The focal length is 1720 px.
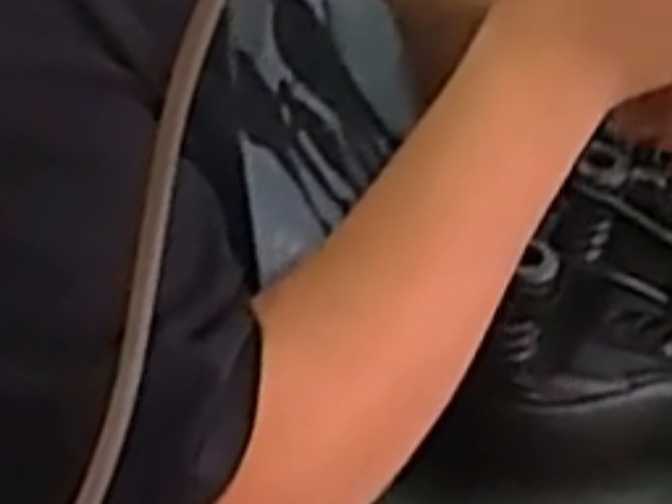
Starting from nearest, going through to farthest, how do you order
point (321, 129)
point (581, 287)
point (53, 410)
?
point (53, 410), point (581, 287), point (321, 129)

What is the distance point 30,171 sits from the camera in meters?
0.688

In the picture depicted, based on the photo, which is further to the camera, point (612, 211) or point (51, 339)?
point (612, 211)

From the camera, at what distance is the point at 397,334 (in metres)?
0.739

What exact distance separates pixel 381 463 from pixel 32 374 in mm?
155

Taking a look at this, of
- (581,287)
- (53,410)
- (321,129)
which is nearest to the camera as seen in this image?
(53,410)

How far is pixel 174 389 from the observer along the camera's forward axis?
2.243ft

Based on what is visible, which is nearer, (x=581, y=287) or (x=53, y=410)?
(x=53, y=410)

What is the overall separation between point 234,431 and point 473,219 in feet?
0.447

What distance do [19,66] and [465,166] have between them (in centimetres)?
19.1

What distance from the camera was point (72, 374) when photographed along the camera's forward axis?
0.690 metres

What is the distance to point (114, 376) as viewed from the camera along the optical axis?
2.255 ft

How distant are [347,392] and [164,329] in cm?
10.2

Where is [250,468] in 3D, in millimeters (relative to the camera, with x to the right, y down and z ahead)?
(-35, 90, 717)

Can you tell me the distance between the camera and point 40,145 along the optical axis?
2.254 ft

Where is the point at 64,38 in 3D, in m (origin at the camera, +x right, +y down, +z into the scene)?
(-0.106, -0.084, 0.676)

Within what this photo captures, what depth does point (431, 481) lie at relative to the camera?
2.867ft

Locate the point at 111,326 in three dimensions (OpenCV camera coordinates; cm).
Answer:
(-9.1, 3.0, 69.8)

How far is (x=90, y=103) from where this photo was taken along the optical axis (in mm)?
692

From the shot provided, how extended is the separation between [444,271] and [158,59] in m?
0.152

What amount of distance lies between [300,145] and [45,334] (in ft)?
0.866

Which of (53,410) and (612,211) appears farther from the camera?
(612,211)

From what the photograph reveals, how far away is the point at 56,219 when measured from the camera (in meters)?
0.693
